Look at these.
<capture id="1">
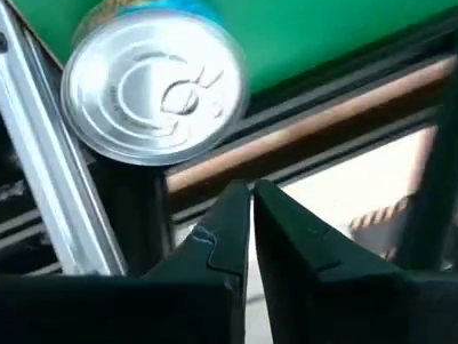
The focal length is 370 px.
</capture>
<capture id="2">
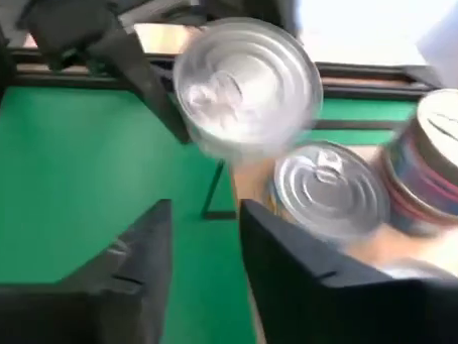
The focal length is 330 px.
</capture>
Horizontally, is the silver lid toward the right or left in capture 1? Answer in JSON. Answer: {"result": "left"}
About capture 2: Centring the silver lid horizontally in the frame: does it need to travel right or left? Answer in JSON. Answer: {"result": "left"}
